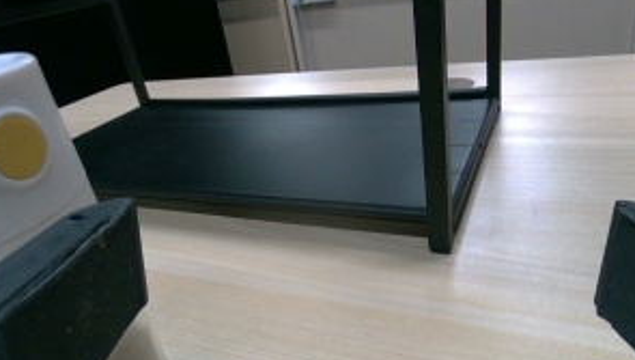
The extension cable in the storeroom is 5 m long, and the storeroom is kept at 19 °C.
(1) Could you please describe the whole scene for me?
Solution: A black frame with upright posts and a flat dark base stands on a pale wood-grain surface. At the left is part of a white object with a round yellow spot. The background includes a dark area and light grey surfaces.
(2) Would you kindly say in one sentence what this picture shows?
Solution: The picture shows a black open frame with a flat base on a light wood-grain surface, with part of a white object at the left.
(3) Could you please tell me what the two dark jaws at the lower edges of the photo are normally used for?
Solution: Gripping and holding objects
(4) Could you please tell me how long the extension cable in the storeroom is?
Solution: The extension cable is 5 m long.
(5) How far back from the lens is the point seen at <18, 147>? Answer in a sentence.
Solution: The point seen at <18, 147> sits about 5.6 inches away.
